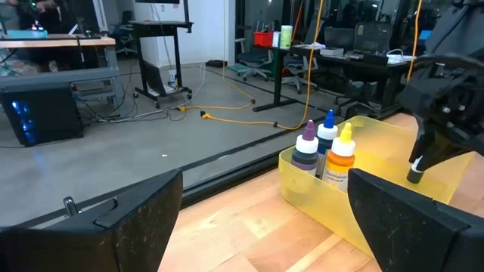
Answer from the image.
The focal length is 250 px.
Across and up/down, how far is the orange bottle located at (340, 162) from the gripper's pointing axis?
Right: 10.8 cm; down: 7.4 cm
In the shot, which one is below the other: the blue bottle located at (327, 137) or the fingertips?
The fingertips
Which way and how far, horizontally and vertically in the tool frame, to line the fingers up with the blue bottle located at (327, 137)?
Right: 10.6 cm; down: 6.1 cm
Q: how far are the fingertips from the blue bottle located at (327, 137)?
26.0 cm
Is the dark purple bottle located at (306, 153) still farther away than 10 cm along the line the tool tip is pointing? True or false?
True
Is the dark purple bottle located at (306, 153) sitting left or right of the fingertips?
Right
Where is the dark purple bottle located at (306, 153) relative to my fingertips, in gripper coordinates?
Right: 6.8 cm; down: 6.9 cm; forward: 18.9 cm
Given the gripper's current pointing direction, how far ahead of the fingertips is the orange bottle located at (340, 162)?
17.7 cm
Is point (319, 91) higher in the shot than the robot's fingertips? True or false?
True
